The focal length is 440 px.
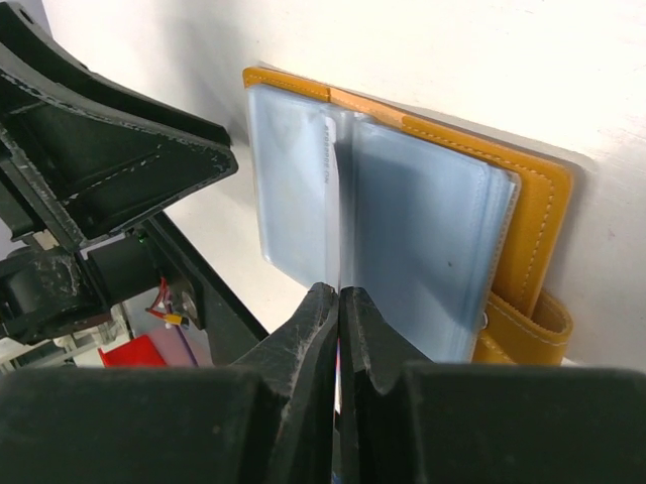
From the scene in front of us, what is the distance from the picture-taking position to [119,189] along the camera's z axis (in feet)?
0.697

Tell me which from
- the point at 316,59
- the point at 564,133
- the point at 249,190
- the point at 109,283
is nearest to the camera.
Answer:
the point at 564,133

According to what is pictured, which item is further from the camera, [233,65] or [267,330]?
[267,330]

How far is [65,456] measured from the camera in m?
0.031

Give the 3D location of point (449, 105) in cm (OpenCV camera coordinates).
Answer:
(4.0, -4.4, 13.6)

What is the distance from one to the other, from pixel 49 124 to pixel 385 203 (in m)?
0.146

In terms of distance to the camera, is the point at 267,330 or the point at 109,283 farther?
the point at 109,283

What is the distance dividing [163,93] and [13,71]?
0.151m

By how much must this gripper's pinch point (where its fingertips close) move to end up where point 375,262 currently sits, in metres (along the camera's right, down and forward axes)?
(0.015, -0.009, 0.022)

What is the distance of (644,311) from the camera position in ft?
0.367

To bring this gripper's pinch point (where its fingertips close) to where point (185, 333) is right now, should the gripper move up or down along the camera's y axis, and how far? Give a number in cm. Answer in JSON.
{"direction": "down", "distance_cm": 9.6}

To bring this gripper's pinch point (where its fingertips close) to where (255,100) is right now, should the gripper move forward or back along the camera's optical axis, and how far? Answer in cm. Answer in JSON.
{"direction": "forward", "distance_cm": 5.0}

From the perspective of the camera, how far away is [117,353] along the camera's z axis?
78.4 cm

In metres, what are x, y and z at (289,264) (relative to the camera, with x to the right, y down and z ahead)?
(-0.017, 0.012, 0.230)

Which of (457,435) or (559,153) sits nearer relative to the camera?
(457,435)

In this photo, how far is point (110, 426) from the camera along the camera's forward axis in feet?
0.105

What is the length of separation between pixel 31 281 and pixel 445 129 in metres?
0.407

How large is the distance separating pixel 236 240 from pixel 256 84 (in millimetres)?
135

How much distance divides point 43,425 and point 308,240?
0.177m

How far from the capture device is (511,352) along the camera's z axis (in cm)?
13.5

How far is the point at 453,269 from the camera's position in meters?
0.141

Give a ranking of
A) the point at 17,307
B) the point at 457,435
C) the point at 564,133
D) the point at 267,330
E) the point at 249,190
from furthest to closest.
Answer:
1. the point at 17,307
2. the point at 267,330
3. the point at 249,190
4. the point at 564,133
5. the point at 457,435

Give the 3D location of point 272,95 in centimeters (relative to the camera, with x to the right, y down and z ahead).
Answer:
(-2.2, -6.4, 19.0)

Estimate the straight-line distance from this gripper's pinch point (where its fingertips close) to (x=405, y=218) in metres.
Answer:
0.035

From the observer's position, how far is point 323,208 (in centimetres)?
18.9

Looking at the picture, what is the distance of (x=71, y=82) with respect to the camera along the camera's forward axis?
224mm
